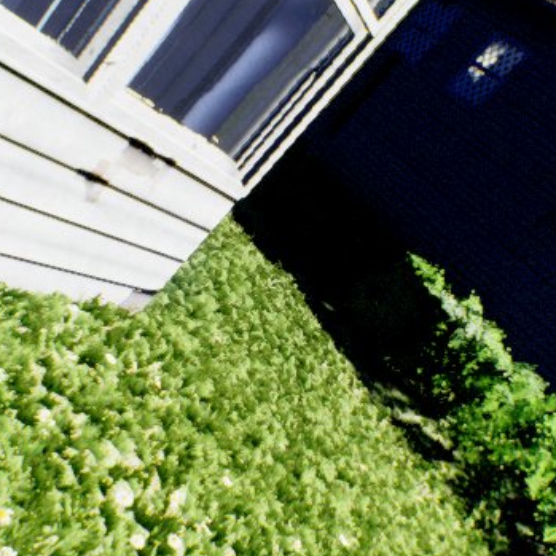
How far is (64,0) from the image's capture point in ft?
6.88

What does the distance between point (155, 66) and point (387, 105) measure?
36.0 ft

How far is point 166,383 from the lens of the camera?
104 inches

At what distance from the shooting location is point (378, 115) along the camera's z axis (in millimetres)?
12525

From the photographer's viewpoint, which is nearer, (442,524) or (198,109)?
(198,109)

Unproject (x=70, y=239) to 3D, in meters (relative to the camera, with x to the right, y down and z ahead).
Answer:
(-0.93, -0.17, 2.33)

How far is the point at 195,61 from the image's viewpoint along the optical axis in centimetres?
261

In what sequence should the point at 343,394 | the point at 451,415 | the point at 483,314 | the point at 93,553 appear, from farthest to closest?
the point at 483,314 → the point at 451,415 → the point at 343,394 → the point at 93,553

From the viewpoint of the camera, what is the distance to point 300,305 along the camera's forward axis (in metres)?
6.12

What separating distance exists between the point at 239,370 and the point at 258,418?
16.5 inches

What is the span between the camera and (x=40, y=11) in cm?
201

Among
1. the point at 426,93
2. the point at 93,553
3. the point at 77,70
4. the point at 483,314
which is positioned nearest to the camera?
the point at 93,553

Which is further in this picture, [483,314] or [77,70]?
[483,314]

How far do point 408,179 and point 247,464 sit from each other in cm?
1013

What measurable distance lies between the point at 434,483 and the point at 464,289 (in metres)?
6.13

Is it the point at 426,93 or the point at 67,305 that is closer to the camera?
the point at 67,305

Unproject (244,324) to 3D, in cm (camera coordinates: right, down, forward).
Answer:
(-26, 37, 408)

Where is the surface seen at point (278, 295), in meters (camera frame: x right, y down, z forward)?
(0.00, 0.20, 5.56)

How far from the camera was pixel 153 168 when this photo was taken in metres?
2.31

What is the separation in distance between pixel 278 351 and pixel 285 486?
173 centimetres

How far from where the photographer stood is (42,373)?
7.07 ft

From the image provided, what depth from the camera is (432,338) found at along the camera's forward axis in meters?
7.00

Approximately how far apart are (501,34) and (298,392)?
35.7ft
